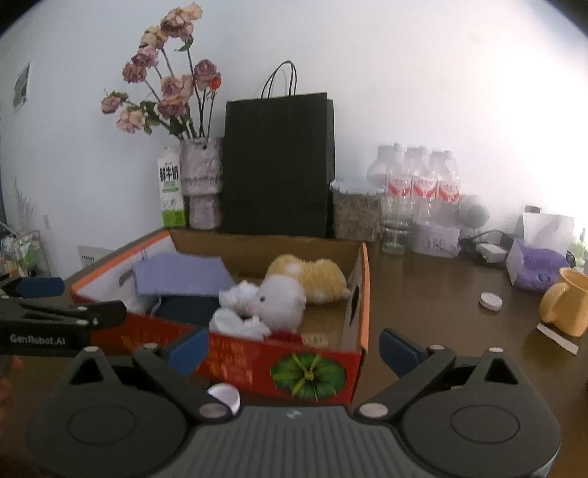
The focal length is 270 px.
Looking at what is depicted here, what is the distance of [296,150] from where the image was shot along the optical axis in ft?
1.820

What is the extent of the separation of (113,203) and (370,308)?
1044 mm

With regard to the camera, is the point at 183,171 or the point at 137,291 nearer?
the point at 137,291

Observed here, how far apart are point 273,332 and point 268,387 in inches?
2.86

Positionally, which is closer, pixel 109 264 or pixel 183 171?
pixel 109 264

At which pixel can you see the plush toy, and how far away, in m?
(290, 293), 0.302 m

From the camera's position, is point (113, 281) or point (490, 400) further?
point (113, 281)

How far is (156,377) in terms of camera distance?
0.066 metres

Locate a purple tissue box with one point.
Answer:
(537, 266)

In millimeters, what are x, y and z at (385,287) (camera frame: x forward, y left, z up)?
(417, -143, -35)

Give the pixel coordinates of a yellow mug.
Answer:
(567, 307)

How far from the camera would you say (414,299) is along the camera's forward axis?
1.248 feet

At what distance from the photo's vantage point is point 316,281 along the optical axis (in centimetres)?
33.7

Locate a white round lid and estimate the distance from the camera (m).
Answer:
(490,302), 0.343 m

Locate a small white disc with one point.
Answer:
[225, 394]

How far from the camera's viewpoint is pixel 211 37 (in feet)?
1.879

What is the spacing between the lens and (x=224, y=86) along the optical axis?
634mm

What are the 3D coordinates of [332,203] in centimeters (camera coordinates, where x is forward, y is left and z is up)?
(59.9, -8.5, 13.8)

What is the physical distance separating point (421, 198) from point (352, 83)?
1.082 feet

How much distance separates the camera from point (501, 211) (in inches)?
22.35

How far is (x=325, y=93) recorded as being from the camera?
1.583 feet

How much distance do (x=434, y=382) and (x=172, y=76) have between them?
2.197ft
